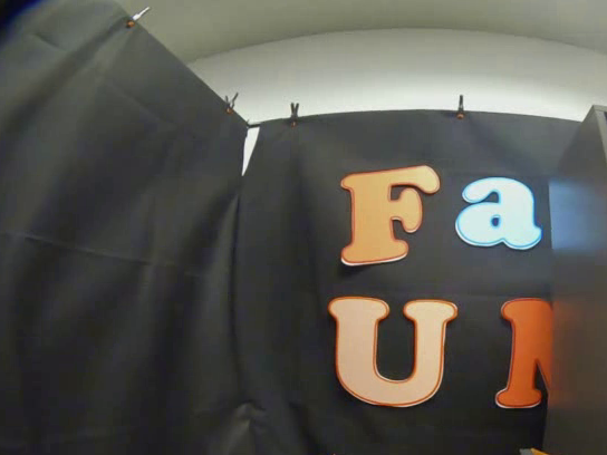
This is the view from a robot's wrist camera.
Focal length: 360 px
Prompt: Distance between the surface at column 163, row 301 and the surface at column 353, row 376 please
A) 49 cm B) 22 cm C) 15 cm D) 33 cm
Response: A

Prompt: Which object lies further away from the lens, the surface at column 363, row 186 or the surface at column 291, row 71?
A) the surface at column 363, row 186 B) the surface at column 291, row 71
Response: B

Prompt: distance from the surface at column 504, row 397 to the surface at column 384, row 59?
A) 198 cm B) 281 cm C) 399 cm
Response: A

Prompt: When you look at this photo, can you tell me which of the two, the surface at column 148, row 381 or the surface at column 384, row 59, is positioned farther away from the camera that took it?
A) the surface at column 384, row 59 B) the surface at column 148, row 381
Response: A

